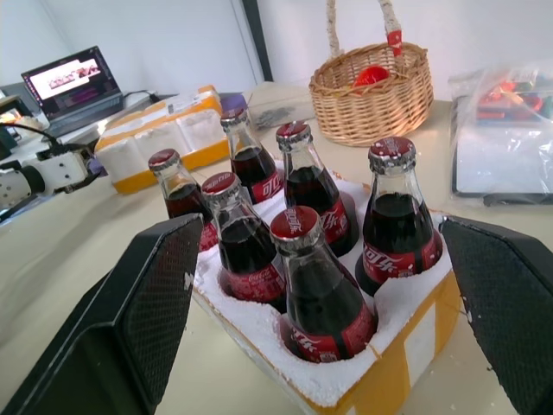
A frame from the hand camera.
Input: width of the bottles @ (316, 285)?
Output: 0.036 meters
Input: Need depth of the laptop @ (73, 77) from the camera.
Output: 1.481 meters
